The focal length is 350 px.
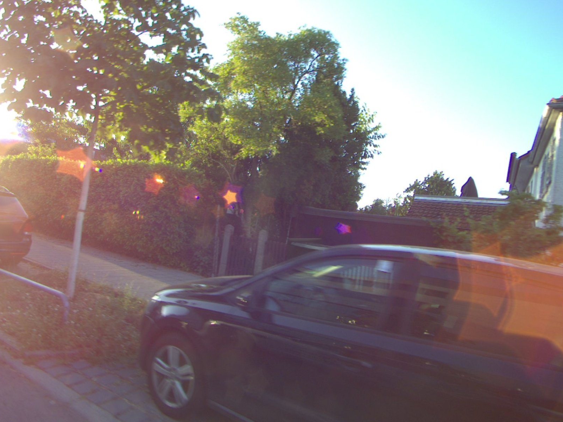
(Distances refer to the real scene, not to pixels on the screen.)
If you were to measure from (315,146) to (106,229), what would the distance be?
6.32 metres

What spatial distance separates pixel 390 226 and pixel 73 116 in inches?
290

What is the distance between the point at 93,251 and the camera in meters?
9.76

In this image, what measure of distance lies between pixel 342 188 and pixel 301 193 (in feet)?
8.94

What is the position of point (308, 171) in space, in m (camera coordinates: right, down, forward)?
(0.72, -1.03, 9.57)

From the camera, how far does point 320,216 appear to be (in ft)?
33.6

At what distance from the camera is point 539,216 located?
5825mm

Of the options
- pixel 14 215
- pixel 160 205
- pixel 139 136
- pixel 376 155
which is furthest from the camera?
pixel 376 155

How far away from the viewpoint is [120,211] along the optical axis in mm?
9353

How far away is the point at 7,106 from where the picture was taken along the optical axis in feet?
14.6

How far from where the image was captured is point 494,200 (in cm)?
1533

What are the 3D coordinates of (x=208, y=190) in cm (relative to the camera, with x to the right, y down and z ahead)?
(-207, -57, 972)

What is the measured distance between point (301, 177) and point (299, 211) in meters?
1.04

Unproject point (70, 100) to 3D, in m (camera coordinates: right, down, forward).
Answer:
(-2.67, -1.35, 4.35)

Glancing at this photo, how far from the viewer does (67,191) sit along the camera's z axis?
10.7 m

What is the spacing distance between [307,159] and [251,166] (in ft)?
5.49

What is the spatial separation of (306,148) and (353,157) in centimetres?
362

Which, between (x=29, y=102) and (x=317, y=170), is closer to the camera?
(x=29, y=102)

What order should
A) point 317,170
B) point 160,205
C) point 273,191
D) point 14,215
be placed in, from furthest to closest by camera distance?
point 317,170 → point 273,191 → point 160,205 → point 14,215

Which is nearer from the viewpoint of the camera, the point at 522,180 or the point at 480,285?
the point at 480,285

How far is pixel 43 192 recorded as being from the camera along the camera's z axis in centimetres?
1145

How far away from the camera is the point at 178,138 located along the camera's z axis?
16.2 ft

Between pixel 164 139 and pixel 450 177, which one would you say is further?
pixel 450 177
